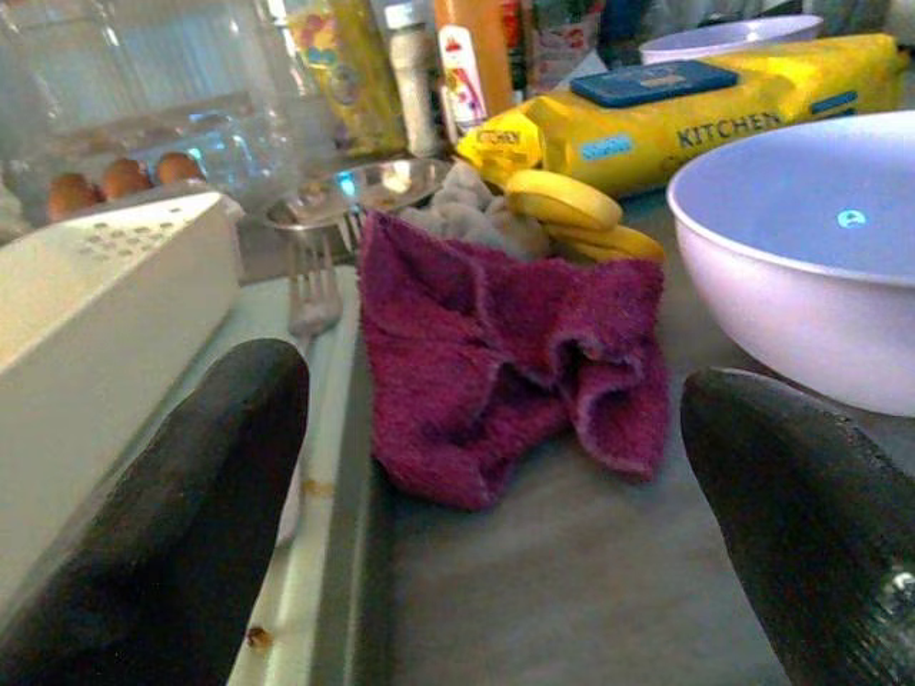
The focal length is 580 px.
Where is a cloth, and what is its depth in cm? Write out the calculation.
Location: (501, 345)
Edge pixels: (367, 363), (662, 355)
Span in the image = sqrt((662 - 367)**2 + (363 - 355)**2) = 295 px
Real span ~ 9.7 cm
Distance = focal length * real span / span in the image = 580 * 9.7 / 295 = 19.1 cm
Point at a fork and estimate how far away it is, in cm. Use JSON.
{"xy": [312, 293], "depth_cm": 27.1}
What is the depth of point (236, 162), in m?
0.56
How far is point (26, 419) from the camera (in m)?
0.15
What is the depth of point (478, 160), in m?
0.37
